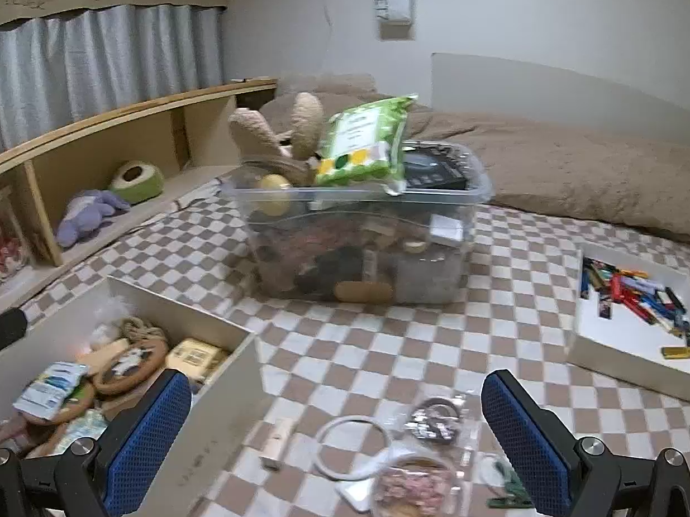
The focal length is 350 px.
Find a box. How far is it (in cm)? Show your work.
Position in the image: (342, 243)
Opposite edges: (243, 221), (474, 223)
Apparent size = √((474 - 243)² + (223 - 221)²) = 231 px
Actual size ≈ 33.8 cm
Depth = focal length · actual size / apparent size = 350 · 33.8 / 231 = 51.2 cm
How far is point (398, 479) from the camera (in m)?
0.263
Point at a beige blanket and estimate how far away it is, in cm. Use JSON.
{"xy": [581, 180], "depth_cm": 69.0}
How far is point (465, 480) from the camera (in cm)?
27.1
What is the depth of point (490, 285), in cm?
54.3
